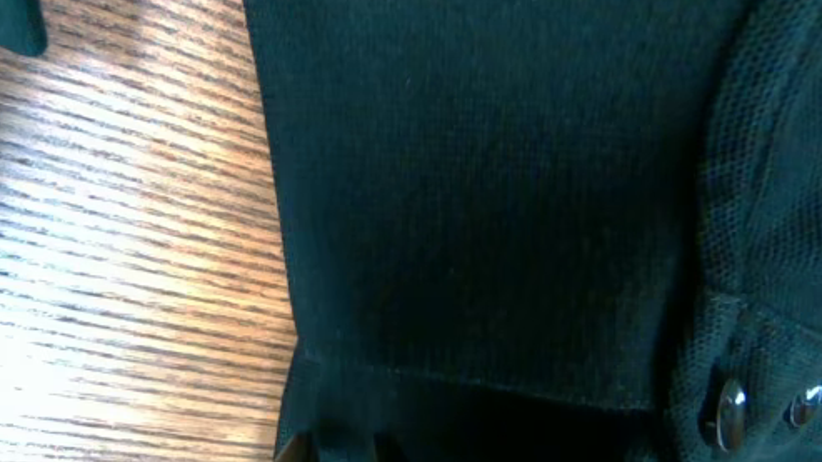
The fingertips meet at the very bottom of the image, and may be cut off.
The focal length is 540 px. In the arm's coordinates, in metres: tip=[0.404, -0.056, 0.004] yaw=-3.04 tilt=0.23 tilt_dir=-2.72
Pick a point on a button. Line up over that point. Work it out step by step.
Button: pixel (731, 422)
Going straight down, the gripper lands at: (335, 437)
Gap right in the picture ≈ 0.052 m
Gap up in the picture ≈ 0.018 m
Picture right, in the arm's axes = (cos(yaw), sin(yaw)) = (cos(-3.04), sin(-3.04)) = (-0.995, -0.101)
Picture up, in the arm's axes = (-sin(yaw), cos(yaw)) = (0.101, -0.995)
Move = gap right × picture right + gap up × picture up = 0.052 × (-0.995, -0.101) + 0.018 × (0.101, -0.995) = (-0.050, -0.023) m
Target = tip + move = (0.404, -0.056) + (-0.050, -0.023) = (0.354, -0.079) m
Length of the move = √((-0.050)² + (-0.023)²) = 0.055 m
Lined up to begin with (within 0.02 m)? 0.055 ≥ 0.02, so no
